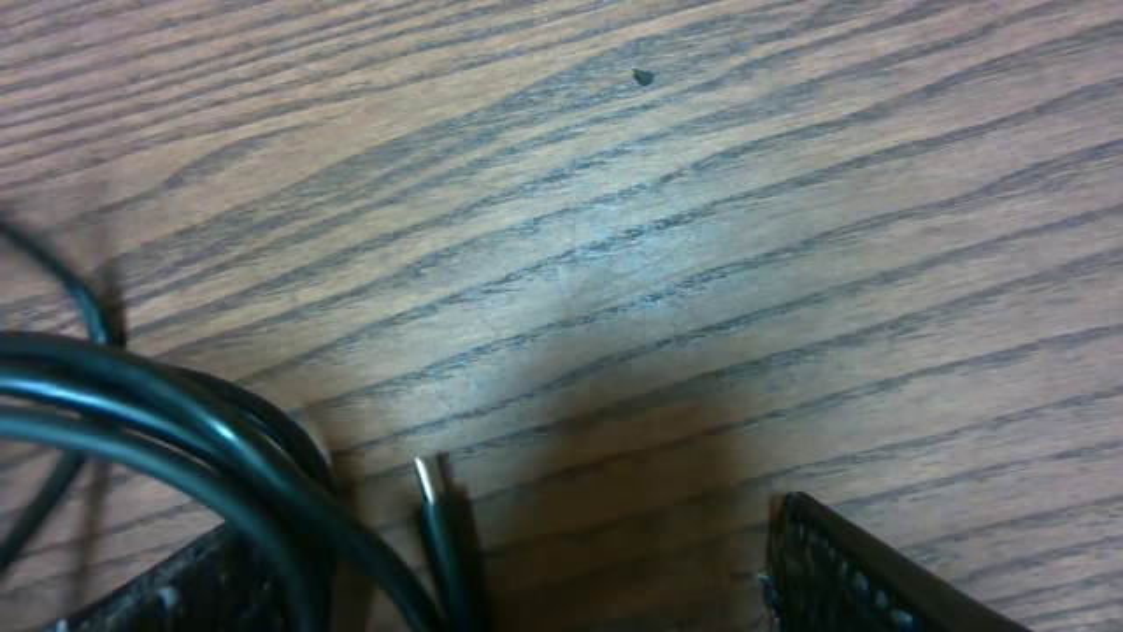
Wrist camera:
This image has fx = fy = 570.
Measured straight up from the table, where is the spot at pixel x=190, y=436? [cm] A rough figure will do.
It's 3 centimetres up.

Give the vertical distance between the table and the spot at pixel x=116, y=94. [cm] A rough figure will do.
Its height is 0 centimetres.

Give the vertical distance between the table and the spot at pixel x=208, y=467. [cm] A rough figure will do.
It's 3 centimetres up.

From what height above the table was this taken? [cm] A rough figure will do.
The camera is at 10 centimetres.

